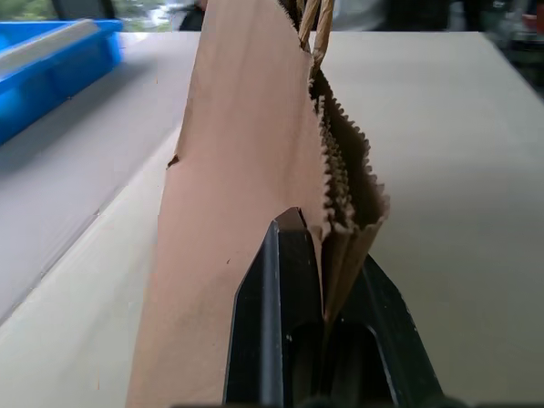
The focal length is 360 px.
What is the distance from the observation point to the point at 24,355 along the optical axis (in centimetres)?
17.4

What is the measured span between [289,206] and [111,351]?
13.2 cm

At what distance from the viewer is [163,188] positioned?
0.271m

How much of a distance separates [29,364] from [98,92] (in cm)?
33.5

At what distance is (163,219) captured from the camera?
0.795ft

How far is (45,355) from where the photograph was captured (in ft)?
0.569

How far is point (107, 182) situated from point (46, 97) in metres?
0.195

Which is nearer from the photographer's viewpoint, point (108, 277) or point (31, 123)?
point (108, 277)

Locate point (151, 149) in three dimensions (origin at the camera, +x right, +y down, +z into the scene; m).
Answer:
(-0.105, -0.047, 0.317)

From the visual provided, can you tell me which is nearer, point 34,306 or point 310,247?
point 310,247

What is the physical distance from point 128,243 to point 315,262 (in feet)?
0.620

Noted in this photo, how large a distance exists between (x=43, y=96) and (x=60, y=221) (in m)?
0.222

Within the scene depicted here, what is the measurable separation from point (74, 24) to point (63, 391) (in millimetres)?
447

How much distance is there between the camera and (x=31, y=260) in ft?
0.729

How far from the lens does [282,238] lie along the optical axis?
0.072 metres

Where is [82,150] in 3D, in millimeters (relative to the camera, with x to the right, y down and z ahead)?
(-169, -47, 322)

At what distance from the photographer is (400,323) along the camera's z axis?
0.206 ft

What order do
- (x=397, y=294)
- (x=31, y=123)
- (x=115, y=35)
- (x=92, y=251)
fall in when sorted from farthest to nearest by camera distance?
1. (x=115, y=35)
2. (x=31, y=123)
3. (x=92, y=251)
4. (x=397, y=294)

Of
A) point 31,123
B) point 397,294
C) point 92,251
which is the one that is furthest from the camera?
point 31,123

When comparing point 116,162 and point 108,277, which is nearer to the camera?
point 108,277

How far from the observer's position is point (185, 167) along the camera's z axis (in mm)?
260

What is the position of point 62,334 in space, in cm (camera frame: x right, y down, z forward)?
(-10.6, 6.6, 18.2)

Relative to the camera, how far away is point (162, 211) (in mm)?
249
